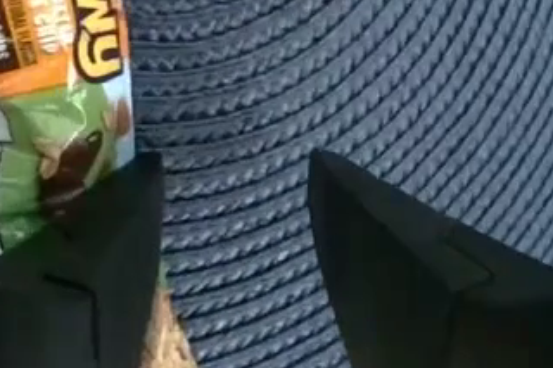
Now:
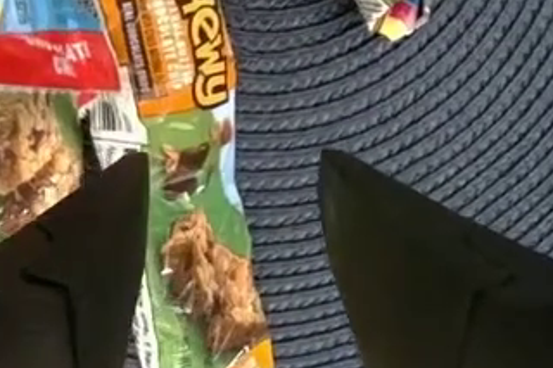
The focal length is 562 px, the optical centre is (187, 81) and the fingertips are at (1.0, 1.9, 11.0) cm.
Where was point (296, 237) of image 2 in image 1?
[225, 257]
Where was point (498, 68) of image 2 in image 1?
[438, 26]
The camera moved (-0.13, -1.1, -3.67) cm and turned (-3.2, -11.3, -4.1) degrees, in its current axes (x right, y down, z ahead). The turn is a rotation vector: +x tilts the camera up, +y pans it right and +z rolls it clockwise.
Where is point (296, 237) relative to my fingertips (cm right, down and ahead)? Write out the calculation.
Same point in image 1: (225, 257)
Lens distortion: small
With the camera's turn undone = (225, 257) rotated by (3.2, 11.3, 4.1) degrees = (326, 234)
Disparity in x = 326 − 296 = 30 px
Pixels from centre = 326 − 187 = 139 px
Depth = (focal length × move right − pixels from centre × move ahead) / disparity = (562 × (-0.13) − 139 × (-3.67)) / 30 = (-73.06 − (-510.13)) / 30 = 437.07 / 30 = 14.6 cm
Right of the camera = (x − centre x) × depth / focal length = (296 − 187) × 14.6 / 562 = 2.8 cm
Down from the camera = (y − centre y) × depth / focal length = (237 − 81) × 14.6 / 562 = 4.1 cm
Offset = (right, down, depth) − fingertips = (2.8, 4.1, 14.6) − (1.0, 1.9, 11.0) = (1.8, 2.2, 3.6) cm
Between the fingers? no
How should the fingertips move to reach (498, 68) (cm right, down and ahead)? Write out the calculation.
Same point in image 1: (438, 26)
Lens distortion: small
With the camera's turn undone = (438, 26) rotated by (3.2, 11.3, 4.1) degrees = (593, 10)
Disparity in x = 593 − 498 = 95 px
Pixels from centre = 593 − 187 = 406 px
Depth = (focal length × move right − pixels from centre × move ahead) / disparity = (562 × (-0.13) − 406 × (-3.67)) / 95 = (-73.06 − (-1490.02)) / 95 = 1416.96 / 95 = 14.9 cm
Right of the camera = (x − centre x) × depth / focal length = (498 − 187) × 14.9 / 562 = 8.2 cm
Down from the camera = (y − centre y) × depth / focal length = (68 − 81) × 14.9 / 562 = -0.3 cm
Offset = (right, down, depth) − fingertips = (8.2, -0.3, 14.9) − (1.0, 1.9, 11.0) = (7.2, -2.2, 3.9) cm
Between the fingers? no
